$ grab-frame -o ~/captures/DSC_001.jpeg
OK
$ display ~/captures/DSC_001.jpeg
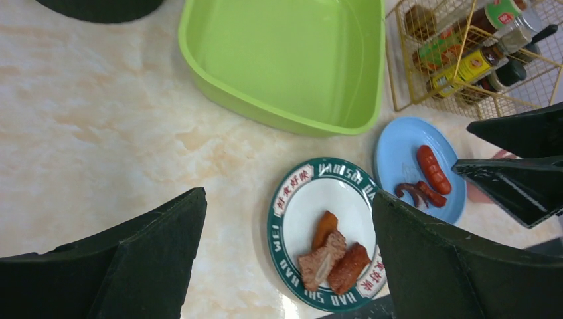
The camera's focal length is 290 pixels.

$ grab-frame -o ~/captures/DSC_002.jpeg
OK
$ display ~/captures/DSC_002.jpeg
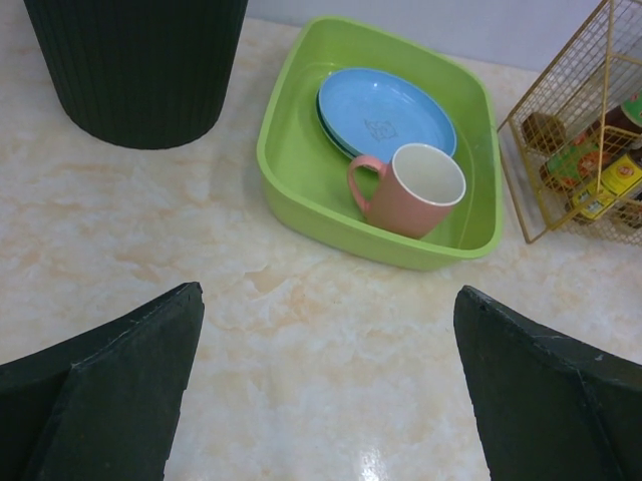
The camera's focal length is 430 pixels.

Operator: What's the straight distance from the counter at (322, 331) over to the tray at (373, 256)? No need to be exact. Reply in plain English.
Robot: Best guess: 10 cm.
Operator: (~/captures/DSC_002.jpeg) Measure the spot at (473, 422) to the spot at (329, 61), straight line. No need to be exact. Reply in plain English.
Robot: Roughly 51 cm.
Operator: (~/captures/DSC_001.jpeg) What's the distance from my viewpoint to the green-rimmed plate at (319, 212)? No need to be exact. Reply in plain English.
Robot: The green-rimmed plate at (319, 212) sits about 40 cm away.
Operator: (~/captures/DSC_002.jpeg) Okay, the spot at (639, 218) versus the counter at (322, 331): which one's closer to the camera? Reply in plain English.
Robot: I'd say the counter at (322, 331).
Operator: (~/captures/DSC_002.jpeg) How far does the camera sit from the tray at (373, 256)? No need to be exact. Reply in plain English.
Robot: Close to 46 cm.
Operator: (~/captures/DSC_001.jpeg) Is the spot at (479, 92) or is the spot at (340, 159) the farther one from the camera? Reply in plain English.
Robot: The spot at (479, 92) is further away.
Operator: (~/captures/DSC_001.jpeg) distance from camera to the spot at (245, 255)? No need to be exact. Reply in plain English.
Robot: About 35 cm.
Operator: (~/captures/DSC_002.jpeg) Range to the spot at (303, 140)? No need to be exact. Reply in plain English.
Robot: Estimated at 56 cm.
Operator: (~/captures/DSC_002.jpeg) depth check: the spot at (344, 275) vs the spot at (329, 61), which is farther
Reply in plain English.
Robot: The spot at (329, 61) is farther.
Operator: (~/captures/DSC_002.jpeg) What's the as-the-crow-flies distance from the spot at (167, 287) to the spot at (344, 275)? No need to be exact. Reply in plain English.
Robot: Straight line: 18 cm.
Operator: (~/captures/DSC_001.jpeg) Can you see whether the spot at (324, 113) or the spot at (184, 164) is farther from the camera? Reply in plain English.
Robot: I'd go with the spot at (324, 113).
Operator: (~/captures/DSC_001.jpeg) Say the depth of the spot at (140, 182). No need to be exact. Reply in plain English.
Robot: About 32 cm from the camera.
